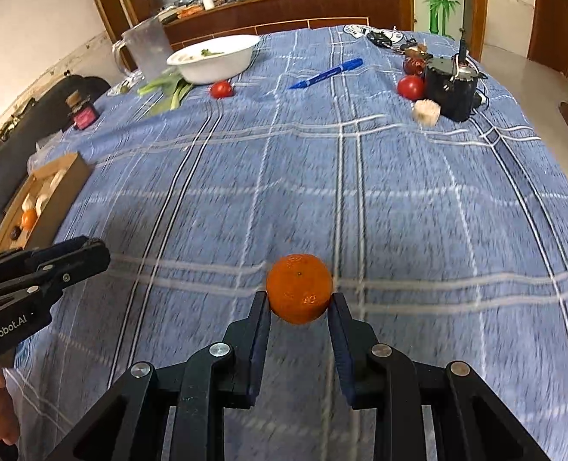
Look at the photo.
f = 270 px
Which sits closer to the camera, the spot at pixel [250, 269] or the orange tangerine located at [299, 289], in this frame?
the orange tangerine located at [299, 289]

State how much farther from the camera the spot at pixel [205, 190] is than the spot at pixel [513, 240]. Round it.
9 cm

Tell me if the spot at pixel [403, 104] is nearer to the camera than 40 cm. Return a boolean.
true

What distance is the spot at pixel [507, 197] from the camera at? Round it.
15 cm

